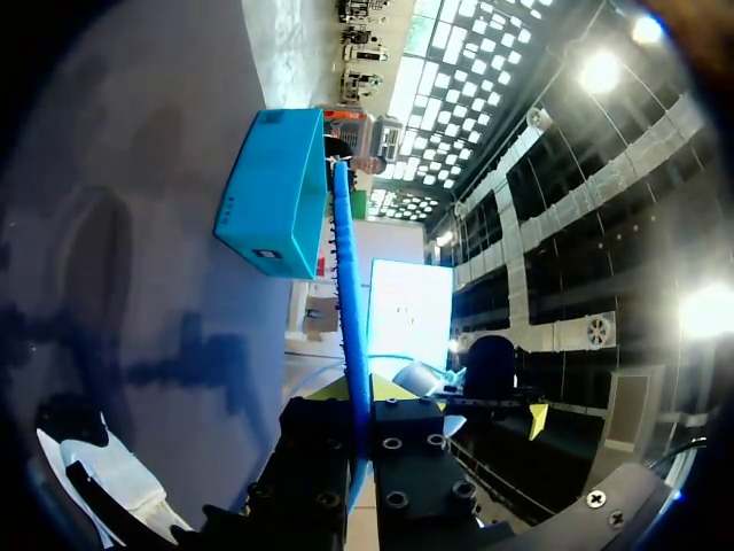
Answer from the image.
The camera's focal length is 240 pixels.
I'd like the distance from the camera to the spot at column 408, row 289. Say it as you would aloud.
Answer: six feet
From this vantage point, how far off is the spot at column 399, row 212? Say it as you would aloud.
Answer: twenty-six feet
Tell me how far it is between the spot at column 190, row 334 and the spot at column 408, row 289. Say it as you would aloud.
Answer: five feet
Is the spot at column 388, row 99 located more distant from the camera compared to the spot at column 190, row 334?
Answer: yep
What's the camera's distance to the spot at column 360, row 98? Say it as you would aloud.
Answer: sixteen feet
